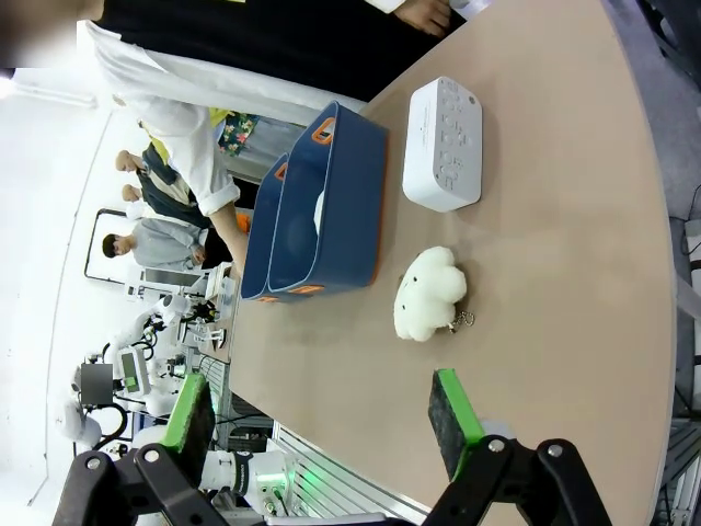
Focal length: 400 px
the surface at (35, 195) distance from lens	158.2 inches.
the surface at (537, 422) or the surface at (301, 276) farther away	The surface at (301, 276).
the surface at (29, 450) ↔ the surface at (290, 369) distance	204.4 inches.
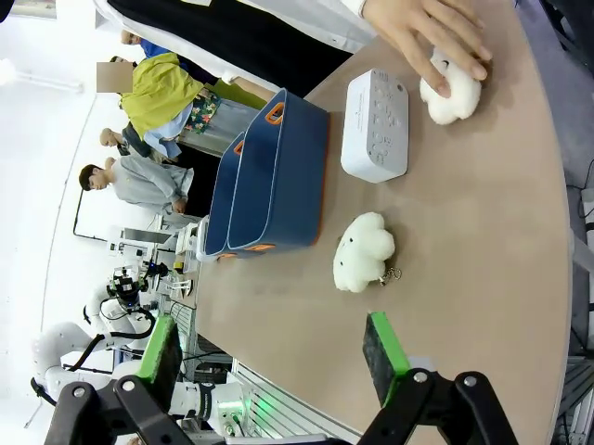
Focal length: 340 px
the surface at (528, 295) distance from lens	9.1 inches.
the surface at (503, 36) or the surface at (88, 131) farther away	The surface at (88, 131).
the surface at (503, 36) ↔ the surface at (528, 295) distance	10.9 inches.
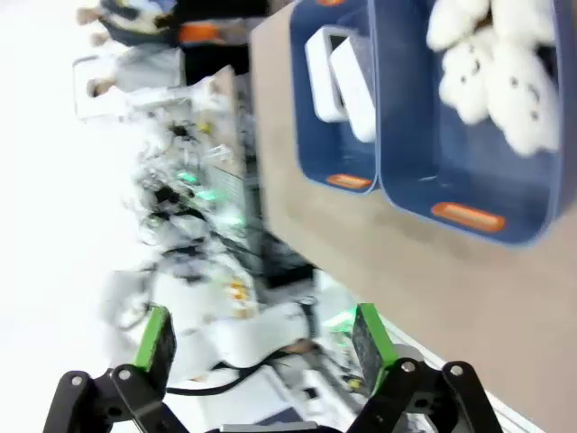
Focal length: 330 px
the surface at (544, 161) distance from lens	9.4 inches.
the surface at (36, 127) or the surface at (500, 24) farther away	The surface at (36, 127).
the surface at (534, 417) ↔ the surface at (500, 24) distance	16.9 inches.
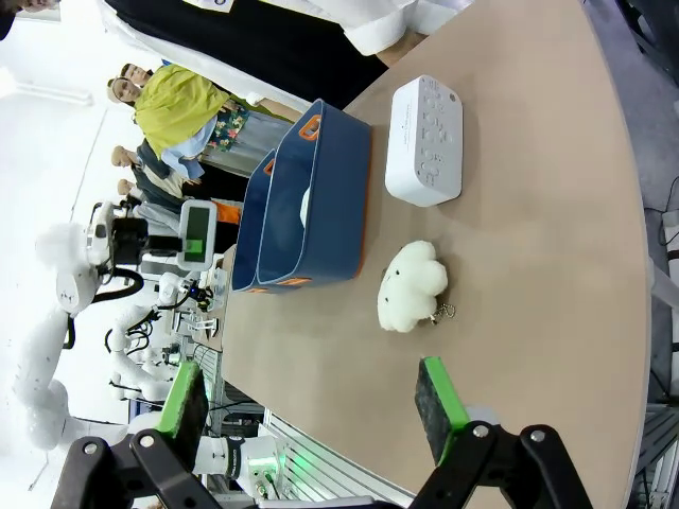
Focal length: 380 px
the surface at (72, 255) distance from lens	23.1 inches.
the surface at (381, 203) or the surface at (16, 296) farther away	The surface at (16, 296).
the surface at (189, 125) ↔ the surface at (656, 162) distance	83.7 inches.
